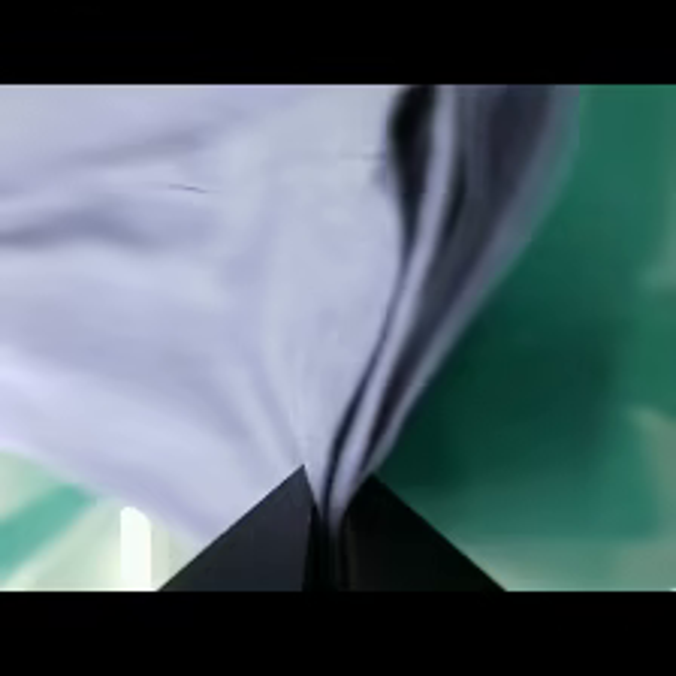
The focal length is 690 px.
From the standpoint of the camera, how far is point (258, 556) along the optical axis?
11.5 centimetres

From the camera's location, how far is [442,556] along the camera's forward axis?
0.371ft

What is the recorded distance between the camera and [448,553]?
0.11 m

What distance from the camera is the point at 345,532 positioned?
0.422 ft

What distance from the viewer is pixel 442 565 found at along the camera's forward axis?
11.0 cm

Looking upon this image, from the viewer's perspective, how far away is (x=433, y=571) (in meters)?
0.11
